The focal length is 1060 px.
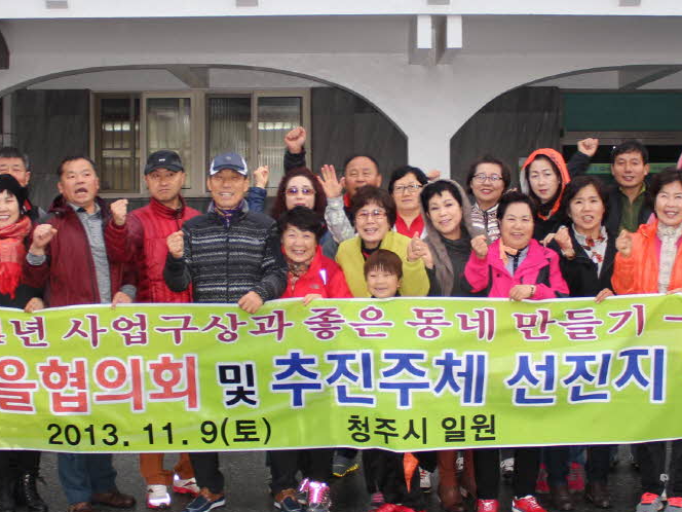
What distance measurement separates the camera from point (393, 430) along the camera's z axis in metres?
5.17

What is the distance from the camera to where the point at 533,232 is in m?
5.53

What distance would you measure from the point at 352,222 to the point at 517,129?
10.2 m

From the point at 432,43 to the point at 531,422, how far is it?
681cm

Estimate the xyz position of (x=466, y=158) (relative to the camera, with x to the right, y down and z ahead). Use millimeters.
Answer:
(1888, -1465, 15823)

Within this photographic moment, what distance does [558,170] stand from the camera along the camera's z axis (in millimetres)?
5798

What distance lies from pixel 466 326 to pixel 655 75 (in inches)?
377

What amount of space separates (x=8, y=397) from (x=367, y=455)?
1809 millimetres

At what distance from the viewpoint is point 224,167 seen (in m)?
5.24

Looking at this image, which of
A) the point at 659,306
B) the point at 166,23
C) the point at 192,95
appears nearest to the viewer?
the point at 659,306

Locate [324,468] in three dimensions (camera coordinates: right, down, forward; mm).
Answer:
(-85, 1061, 5421)

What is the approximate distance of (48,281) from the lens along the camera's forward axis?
17.5 ft

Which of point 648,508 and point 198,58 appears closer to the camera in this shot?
point 648,508

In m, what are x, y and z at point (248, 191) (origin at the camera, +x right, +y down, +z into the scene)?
(-0.52, -0.37, 5.95)

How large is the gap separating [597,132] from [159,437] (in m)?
12.0

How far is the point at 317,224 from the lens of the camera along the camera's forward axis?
17.6ft

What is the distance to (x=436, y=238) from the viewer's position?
553 cm

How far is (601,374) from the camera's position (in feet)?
17.1

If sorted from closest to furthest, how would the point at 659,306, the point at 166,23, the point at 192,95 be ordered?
the point at 659,306 → the point at 166,23 → the point at 192,95

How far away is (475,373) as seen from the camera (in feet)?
17.0

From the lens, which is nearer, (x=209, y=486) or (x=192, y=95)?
(x=209, y=486)

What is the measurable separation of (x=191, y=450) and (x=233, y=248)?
1007 millimetres

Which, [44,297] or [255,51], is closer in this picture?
[44,297]
